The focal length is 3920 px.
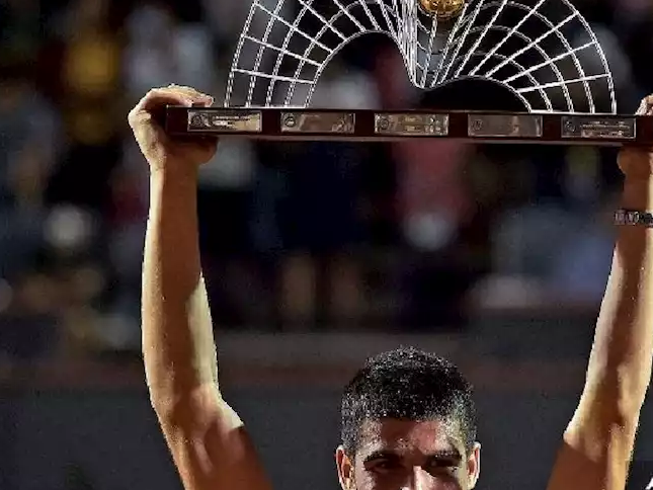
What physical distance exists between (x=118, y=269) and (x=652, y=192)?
8.49 meters

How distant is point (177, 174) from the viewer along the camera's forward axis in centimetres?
626

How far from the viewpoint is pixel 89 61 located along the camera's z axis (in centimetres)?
1632

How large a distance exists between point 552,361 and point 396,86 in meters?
2.64

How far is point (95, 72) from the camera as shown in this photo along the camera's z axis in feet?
53.3

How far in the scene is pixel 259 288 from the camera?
48.3ft

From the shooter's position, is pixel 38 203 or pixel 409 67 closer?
pixel 409 67

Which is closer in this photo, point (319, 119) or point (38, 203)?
point (319, 119)

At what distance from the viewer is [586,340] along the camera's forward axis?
1322 cm

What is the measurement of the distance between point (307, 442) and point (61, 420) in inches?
34.3

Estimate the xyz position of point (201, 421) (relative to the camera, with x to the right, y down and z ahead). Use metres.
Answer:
(-0.20, 0.28, 6.24)

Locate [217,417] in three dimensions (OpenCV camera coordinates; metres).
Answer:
(-0.17, 0.28, 6.26)

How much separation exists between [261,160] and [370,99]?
576 millimetres

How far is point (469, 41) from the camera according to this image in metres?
10.8

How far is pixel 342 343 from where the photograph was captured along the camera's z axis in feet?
45.4

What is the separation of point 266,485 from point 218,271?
8.42 m

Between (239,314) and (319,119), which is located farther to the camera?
(239,314)

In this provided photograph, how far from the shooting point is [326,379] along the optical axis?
13116mm

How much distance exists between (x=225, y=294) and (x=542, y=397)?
6.69 ft

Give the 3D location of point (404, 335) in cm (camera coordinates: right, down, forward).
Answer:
(28, 32, 1392)

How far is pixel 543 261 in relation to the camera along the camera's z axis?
1468cm
